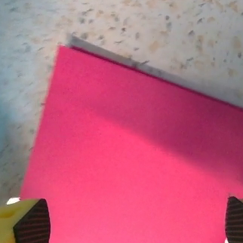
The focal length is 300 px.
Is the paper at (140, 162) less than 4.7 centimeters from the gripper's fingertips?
yes
